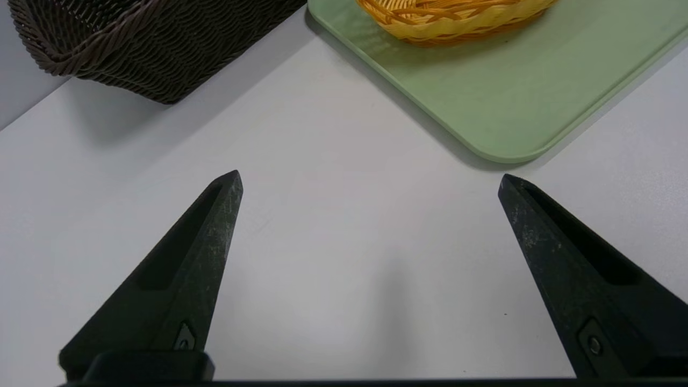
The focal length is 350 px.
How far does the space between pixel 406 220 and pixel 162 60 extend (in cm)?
24.2

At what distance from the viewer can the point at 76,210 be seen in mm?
322

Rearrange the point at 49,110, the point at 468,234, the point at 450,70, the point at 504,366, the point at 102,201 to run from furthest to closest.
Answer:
the point at 49,110, the point at 102,201, the point at 450,70, the point at 468,234, the point at 504,366

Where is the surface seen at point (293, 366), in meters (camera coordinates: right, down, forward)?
(-0.031, 0.105, 0.213)

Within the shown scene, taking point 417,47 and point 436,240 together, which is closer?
point 436,240

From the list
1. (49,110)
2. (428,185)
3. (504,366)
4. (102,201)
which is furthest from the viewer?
(49,110)

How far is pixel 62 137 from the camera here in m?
0.37

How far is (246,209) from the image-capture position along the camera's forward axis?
0.27 metres

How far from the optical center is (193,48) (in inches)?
11.90

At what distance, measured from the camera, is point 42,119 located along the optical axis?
0.40 metres

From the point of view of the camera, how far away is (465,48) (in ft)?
0.89

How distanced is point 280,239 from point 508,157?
16.4 centimetres

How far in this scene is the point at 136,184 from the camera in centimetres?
31.4

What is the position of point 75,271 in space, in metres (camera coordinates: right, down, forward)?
(-0.229, 0.064, 0.293)

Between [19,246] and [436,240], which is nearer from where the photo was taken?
[436,240]

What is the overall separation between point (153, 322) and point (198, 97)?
0.32 metres

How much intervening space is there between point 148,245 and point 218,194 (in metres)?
0.22

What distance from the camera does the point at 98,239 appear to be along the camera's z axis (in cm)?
29.9

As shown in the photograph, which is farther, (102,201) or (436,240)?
(102,201)

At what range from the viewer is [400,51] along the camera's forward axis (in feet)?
0.94

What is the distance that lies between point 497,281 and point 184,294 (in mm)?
179

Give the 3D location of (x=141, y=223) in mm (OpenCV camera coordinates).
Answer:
(-173, 23, 294)

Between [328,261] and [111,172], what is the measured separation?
0.794 feet
